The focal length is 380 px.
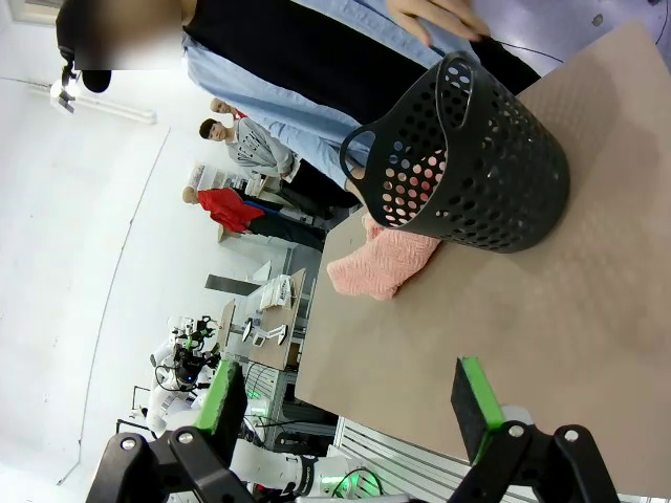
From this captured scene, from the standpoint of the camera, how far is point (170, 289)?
457.2 cm

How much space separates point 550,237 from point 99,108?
19.095 ft

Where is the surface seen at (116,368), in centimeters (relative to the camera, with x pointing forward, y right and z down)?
(407.5, -276.9, 137.7)

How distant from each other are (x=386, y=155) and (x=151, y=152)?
5.113 m

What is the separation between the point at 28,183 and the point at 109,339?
2428 millimetres

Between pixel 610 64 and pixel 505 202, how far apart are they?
0.945 ft

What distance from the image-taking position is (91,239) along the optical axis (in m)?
4.203

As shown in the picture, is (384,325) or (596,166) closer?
(596,166)

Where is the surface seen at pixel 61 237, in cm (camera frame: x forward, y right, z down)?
(401.4, -358.7, -27.5)

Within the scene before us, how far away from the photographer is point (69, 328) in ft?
12.744

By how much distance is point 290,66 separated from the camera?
691 mm

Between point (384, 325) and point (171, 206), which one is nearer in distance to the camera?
point (384, 325)

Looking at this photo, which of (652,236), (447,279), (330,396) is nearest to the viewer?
(652,236)

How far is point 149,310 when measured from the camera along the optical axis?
173.39 inches

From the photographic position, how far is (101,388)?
392.8cm

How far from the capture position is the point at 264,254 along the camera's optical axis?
204.04 inches

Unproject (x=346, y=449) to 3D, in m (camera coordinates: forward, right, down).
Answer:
(1.077, 0.027, 0.589)

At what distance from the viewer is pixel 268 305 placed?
252.7 centimetres

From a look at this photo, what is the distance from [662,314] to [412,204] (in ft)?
1.216

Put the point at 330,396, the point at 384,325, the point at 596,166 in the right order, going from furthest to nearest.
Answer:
the point at 330,396 > the point at 384,325 > the point at 596,166

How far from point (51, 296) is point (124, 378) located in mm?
1422

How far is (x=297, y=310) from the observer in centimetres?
211.0

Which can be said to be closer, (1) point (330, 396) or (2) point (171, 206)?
(1) point (330, 396)
